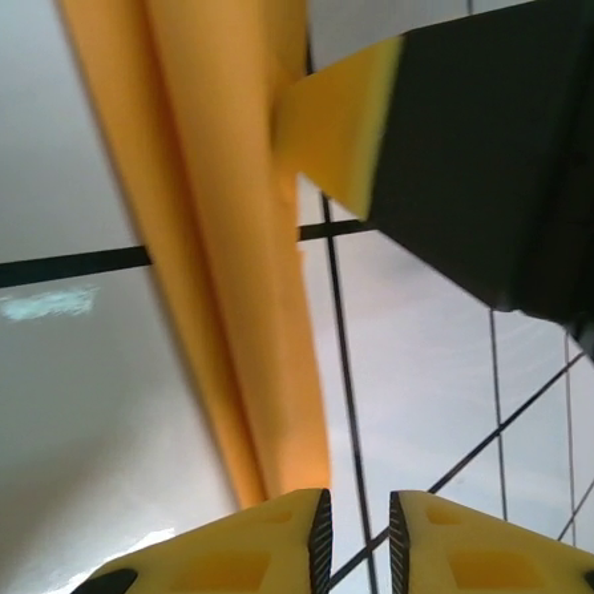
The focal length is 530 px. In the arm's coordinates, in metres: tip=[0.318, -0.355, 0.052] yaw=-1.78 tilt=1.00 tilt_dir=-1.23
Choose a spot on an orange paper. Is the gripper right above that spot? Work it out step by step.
Orange paper: at (217, 266)
Spot straight below the gripper: (212, 471)
Error right in the picture ≈ -0.002 m
Error up in the picture ≈ 0.047 m
Picture right, in the arm's axes = (cos(yaw), sin(yaw)) = (cos(-1.78), sin(-1.78)) = (-0.208, -0.978)
Picture up, in the arm's axes = (-sin(yaw), cos(yaw)) = (0.978, -0.208)
Move = error right · picture right + error up · picture up = -0.002 · (-0.208, -0.978) + 0.047 · (0.978, -0.208) = (0.046, -0.008) m
Target = tip + move = (0.318, -0.355) + (0.046, -0.008) = (0.364, -0.363) m
Distance to move = √(0.046² + (-0.008)²) = 0.047 m
Lined up (within 0.02 m)? 0.047 ≥ 0.02, so no
